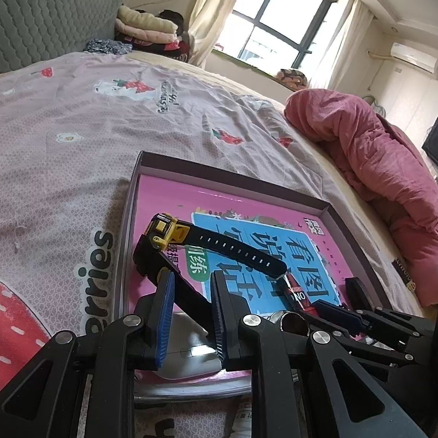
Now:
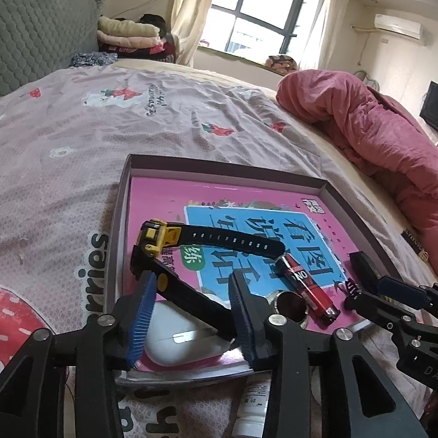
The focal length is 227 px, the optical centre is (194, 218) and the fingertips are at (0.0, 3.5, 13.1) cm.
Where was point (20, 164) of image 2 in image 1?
[23, 144]
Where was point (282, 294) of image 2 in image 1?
[286, 315]
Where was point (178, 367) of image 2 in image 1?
[178, 380]
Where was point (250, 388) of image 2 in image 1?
[246, 404]
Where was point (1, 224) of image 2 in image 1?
out of view
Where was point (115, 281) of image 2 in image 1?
[120, 283]
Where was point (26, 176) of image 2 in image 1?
[29, 159]
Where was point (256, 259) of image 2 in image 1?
[259, 275]
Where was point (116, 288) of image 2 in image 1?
[121, 291]
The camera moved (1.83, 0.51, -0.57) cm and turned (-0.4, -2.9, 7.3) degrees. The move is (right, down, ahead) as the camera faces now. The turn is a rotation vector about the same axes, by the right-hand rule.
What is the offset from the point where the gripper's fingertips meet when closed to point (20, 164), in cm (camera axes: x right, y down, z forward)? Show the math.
Match in image 1: (23, 144)
Lens distortion: too large to triangulate
Estimated depth: about 21.7 cm
Right of the camera: about -21.9 cm
Down from the camera: about -6.9 cm
From the fingertips = (right, down, depth) - fingertips = (-21.9, -6.9, 21.7) - (0.0, 3.5, 13.1) = (-21.9, -10.4, 8.6) cm
Between the fingers? no
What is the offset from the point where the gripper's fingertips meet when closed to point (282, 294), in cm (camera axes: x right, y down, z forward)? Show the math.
Match in image 1: (286, 315)
Lens distortion: too large to triangulate
Estimated depth: about 13.7 cm
Right of the camera: about 5.8 cm
Down from the camera: about 5.0 cm
From the fingertips = (right, down, depth) - fingertips = (5.8, 5.0, 13.7) - (0.0, 3.5, 13.1) = (5.8, 1.5, 0.6) cm
Between the fingers? no
